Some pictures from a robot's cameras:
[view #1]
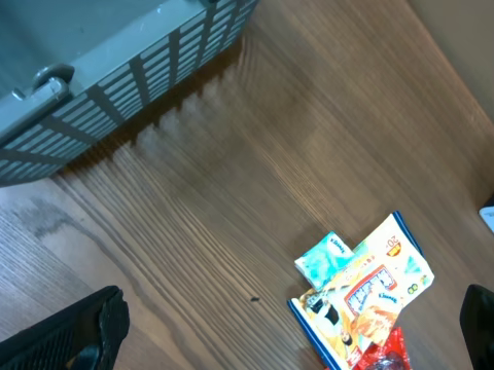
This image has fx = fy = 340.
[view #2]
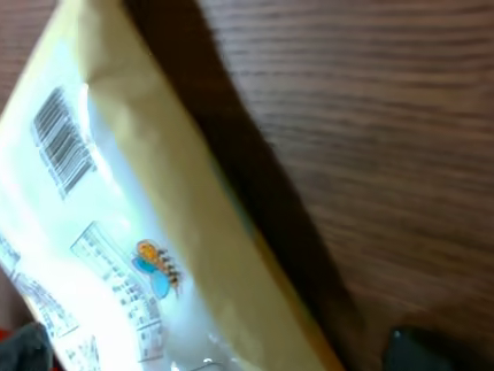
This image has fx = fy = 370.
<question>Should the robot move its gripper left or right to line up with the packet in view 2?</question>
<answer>Left.</answer>
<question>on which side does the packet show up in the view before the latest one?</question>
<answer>Right.</answer>
